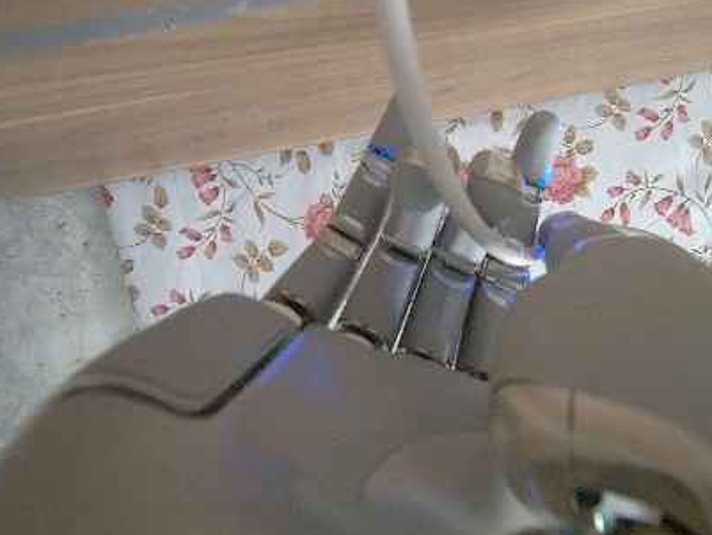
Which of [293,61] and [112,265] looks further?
[112,265]

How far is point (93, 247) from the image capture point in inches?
23.44

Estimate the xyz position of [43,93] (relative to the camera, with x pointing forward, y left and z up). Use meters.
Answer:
(0.318, 0.204, 0.109)

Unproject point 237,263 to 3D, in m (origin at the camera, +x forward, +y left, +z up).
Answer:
(0.552, 0.145, 0.005)

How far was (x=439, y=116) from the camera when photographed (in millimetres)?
447

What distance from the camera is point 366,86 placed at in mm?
356

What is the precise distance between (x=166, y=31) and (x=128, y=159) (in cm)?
24.2

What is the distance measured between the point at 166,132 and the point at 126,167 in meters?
0.110

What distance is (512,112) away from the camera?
46.4 cm

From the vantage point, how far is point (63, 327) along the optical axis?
58.2 cm

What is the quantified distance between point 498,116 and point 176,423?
496mm

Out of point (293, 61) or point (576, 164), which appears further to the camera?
point (576, 164)

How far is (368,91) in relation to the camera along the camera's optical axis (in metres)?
0.363

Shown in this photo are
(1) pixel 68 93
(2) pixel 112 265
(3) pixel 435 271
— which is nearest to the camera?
(3) pixel 435 271

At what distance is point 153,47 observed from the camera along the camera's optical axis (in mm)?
275

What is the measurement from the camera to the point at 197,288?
56.1 cm

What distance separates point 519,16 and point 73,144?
0.396m

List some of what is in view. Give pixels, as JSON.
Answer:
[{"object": "cable strand", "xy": [423, 102]}]
